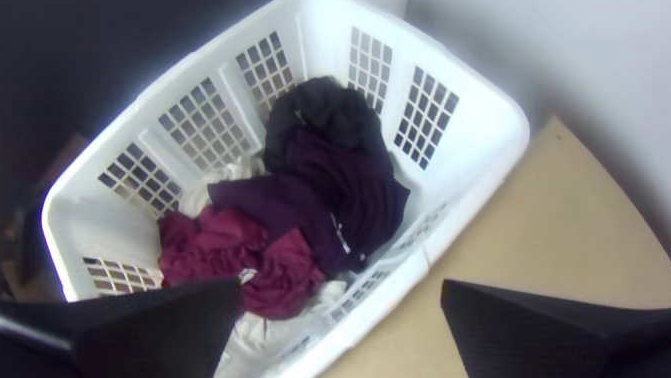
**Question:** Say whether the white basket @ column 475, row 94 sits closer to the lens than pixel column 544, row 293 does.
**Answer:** no

